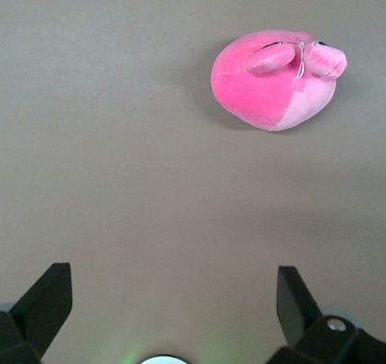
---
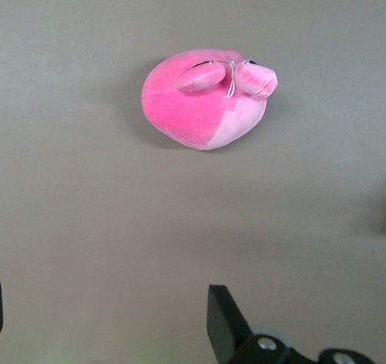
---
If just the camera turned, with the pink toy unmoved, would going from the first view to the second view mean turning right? yes
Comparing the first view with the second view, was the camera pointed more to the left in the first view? yes
